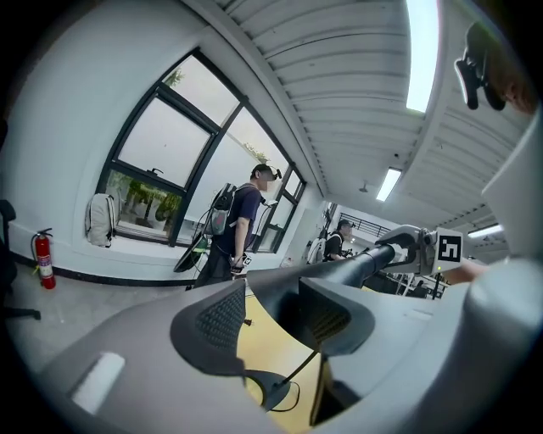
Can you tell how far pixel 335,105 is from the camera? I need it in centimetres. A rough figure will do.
Approximately 129 centimetres.
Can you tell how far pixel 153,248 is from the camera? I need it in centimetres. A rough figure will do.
Approximately 106 centimetres.
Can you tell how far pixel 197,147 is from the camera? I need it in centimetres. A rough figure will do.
Approximately 126 centimetres.
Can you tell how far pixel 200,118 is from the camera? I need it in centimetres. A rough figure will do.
Approximately 111 centimetres.
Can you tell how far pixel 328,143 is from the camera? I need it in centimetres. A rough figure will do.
Approximately 209 centimetres.
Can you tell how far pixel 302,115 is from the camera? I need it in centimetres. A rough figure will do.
Approximately 172 centimetres.
